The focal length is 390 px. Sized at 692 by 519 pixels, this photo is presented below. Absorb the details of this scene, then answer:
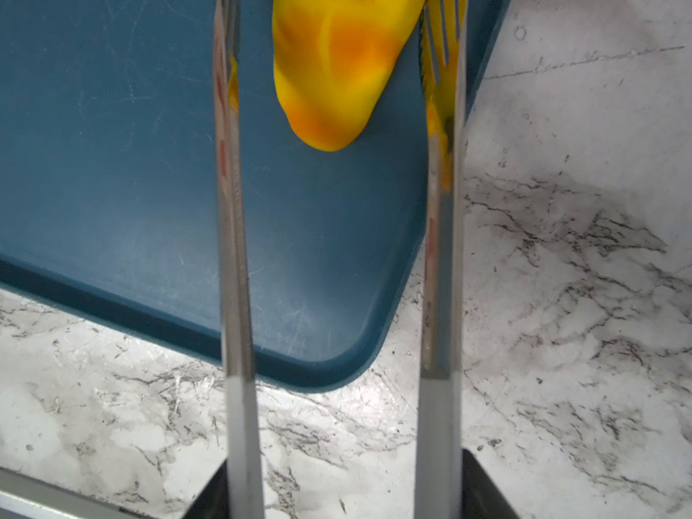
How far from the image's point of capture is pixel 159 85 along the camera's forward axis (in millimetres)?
172

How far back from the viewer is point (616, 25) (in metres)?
0.176

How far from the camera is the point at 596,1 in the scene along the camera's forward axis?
0.572 ft

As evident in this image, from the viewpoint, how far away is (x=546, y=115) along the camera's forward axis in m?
0.181

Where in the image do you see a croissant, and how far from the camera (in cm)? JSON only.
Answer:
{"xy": [346, 31], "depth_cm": 13.9}

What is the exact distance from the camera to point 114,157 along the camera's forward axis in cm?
17.6

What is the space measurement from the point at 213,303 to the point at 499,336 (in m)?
0.142

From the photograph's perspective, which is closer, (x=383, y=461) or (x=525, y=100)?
(x=525, y=100)

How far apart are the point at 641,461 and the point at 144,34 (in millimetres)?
312

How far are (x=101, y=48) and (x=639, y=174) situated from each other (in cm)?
25.3

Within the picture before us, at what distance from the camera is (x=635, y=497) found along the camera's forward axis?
20.6cm

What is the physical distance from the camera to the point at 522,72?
178 mm

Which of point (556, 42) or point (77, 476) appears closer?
point (556, 42)

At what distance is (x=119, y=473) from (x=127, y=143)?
15.8 centimetres

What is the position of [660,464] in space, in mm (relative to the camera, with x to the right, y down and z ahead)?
(166, 101, 203)

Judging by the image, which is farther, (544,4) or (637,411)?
(637,411)

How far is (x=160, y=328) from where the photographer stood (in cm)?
18.4

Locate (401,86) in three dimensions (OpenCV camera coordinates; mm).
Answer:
(25, -73, 174)
